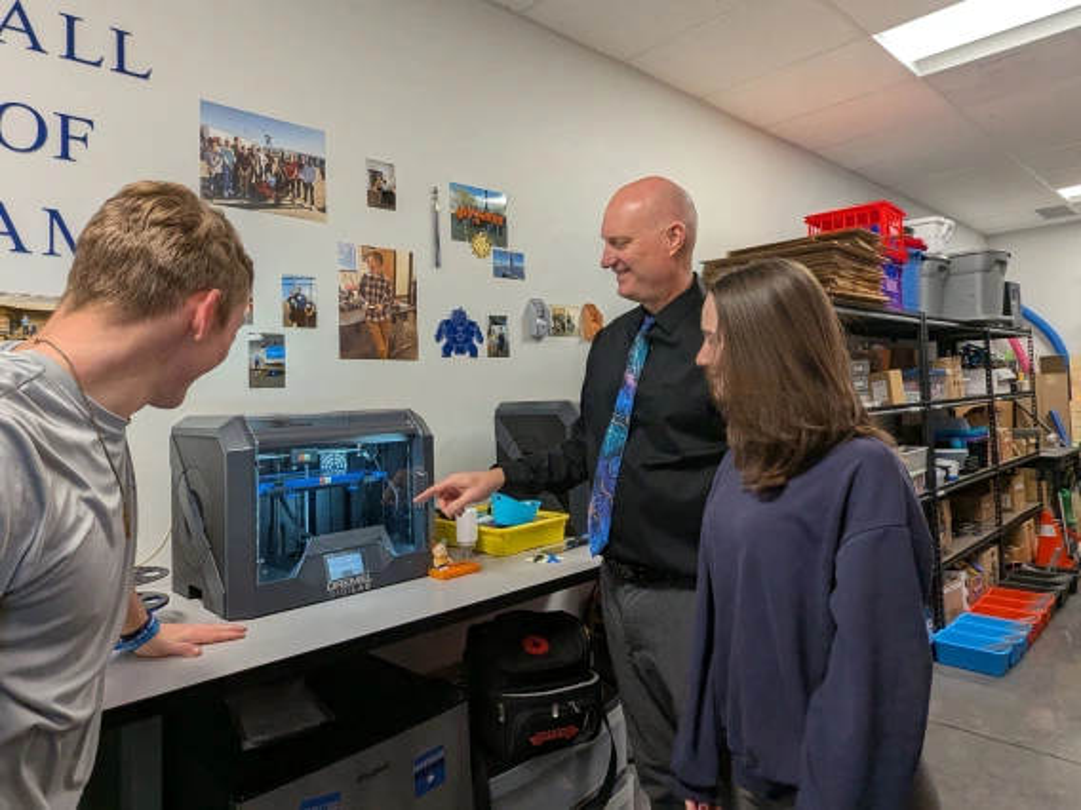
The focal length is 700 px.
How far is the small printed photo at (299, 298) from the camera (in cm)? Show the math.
Edges: (298, 275), (300, 327)
Actual size ≈ 14.7 cm
Apparent size = √((300 - 298)² + (327 - 275)²) = 52 px
Depth = focal length · actual size / apparent size = 700 · 14.7 / 52 = 197.9 cm
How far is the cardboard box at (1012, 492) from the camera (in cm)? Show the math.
Edges: (1014, 473), (1014, 512)
Actual size ≈ 26.8 cm
Apparent size = 512 - 473 = 39 px
Depth = focal length · actual size / apparent size = 700 · 26.8 / 39 = 481.0 cm
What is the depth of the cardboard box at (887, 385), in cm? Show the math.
Edges: (870, 387), (904, 387)
Actual size ≈ 17.1 cm
Apparent size = 904 - 870 = 34 px
Depth = focal length · actual size / apparent size = 700 · 17.1 / 34 = 352.1 cm
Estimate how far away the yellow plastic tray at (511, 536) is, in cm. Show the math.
Edges: (435, 528), (565, 535)
Actual size ≈ 38.1 cm
Apparent size = √((565 - 435)² + (535 - 528)²) = 130 px
Depth = focal length · actual size / apparent size = 700 · 38.1 / 130 = 205.2 cm
